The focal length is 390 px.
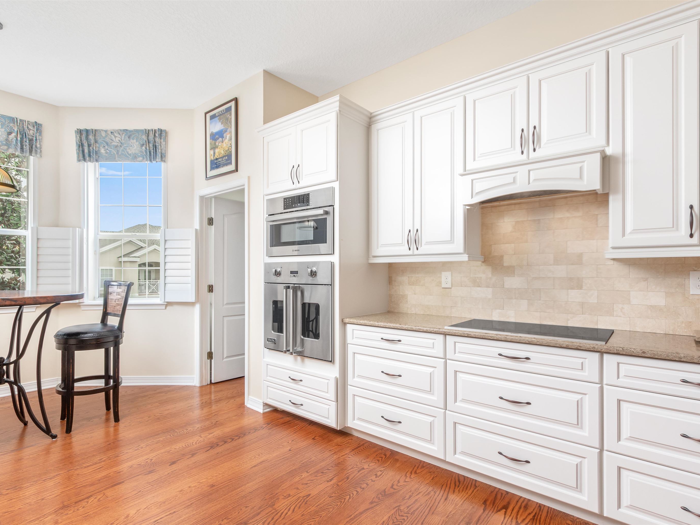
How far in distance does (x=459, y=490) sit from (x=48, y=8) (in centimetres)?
392

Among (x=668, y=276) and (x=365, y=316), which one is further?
(x=365, y=316)

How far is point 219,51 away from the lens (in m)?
3.09

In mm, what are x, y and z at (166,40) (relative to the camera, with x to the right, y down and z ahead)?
(-1400, -1698, 2915)

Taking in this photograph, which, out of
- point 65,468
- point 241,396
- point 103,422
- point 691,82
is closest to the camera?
point 691,82

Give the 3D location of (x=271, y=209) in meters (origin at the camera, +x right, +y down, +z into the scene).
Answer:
(-0.66, -0.44, 3.21)

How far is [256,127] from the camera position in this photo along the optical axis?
3422 mm

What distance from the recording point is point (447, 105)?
2558mm

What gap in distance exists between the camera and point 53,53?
9.92 ft

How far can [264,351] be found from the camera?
3272 mm

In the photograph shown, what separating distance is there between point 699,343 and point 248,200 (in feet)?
10.4

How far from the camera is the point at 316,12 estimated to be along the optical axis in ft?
8.70

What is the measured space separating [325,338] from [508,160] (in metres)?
1.67

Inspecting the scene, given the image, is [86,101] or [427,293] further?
[86,101]

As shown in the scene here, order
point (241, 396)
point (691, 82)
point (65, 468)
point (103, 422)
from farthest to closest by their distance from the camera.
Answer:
point (241, 396) → point (103, 422) → point (65, 468) → point (691, 82)

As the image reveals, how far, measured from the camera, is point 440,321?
262cm

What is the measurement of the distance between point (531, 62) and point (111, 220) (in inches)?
160

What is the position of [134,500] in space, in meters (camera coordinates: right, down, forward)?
(-1.12, 1.24, 1.98)

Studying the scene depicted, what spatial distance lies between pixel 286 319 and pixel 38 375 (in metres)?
1.90

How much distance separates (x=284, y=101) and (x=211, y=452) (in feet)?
9.73

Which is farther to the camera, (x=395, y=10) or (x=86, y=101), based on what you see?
(x=86, y=101)

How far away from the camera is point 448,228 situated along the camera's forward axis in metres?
2.57

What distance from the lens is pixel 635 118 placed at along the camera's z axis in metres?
1.95
